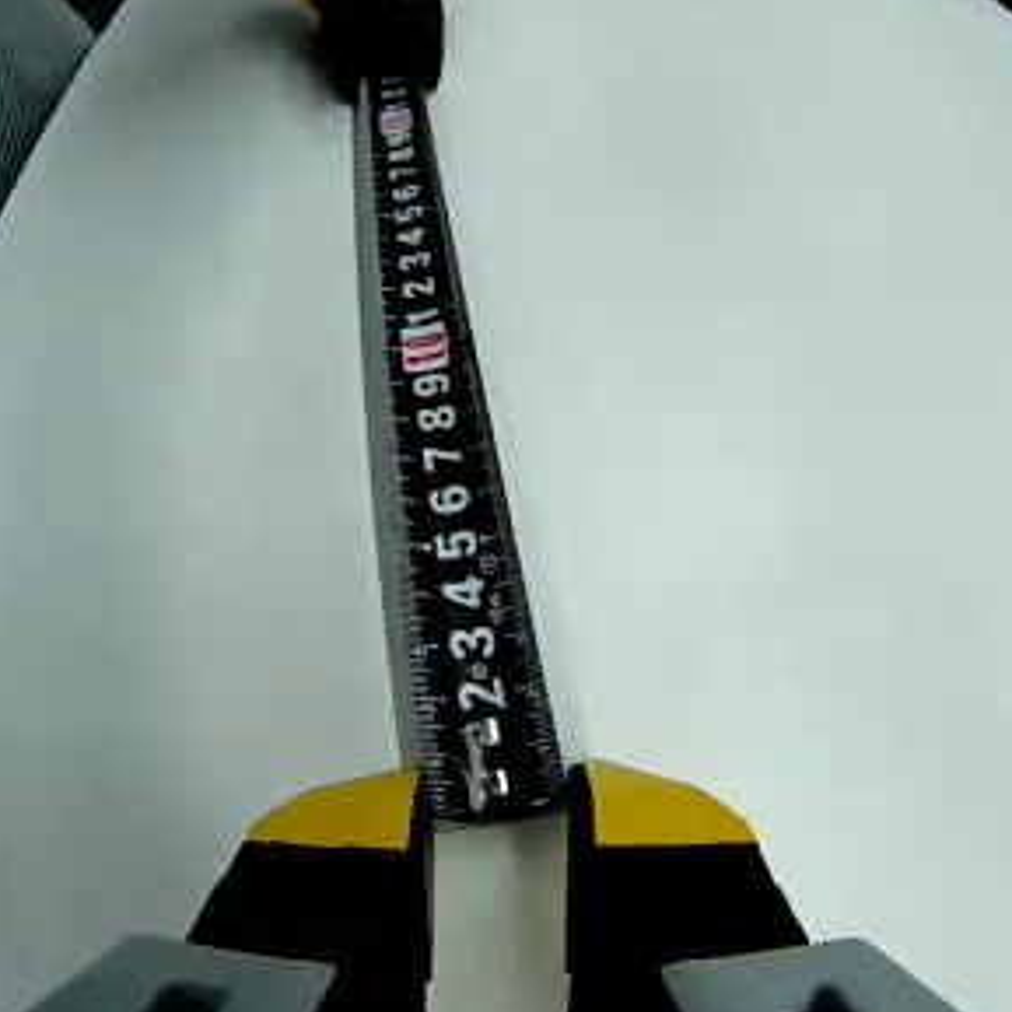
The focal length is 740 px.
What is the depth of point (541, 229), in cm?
21.3
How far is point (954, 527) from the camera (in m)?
0.15
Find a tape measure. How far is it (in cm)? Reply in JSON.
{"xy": [488, 758], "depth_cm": 11.8}
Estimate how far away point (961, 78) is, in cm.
28.1
